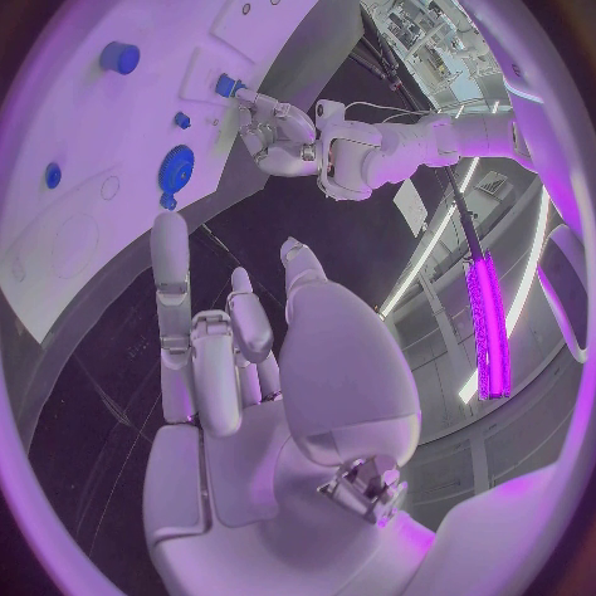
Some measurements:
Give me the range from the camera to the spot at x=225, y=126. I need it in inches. It's roughly 8.5 in from the lens.
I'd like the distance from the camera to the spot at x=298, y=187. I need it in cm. It's about 89.4 cm away.
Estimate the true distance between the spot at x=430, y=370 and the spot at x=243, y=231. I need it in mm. Around 3186 mm.
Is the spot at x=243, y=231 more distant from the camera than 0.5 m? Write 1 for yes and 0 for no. 1
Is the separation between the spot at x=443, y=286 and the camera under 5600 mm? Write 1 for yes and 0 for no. 1
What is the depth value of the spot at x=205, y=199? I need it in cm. Close to 32.6 cm.
